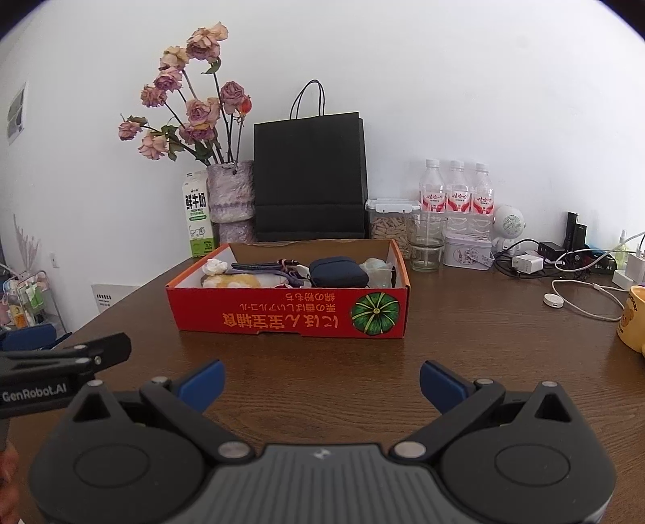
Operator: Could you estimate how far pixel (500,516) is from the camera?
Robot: Depth: 32 millimetres.
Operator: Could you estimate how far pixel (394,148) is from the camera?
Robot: Depth: 652 millimetres.
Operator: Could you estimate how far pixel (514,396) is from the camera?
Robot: Depth: 77 millimetres.
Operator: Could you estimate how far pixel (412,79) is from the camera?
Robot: Depth: 566 millimetres.
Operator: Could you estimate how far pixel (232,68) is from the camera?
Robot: Depth: 633 millimetres.
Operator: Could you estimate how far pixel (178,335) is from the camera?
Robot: Depth: 397 millimetres.
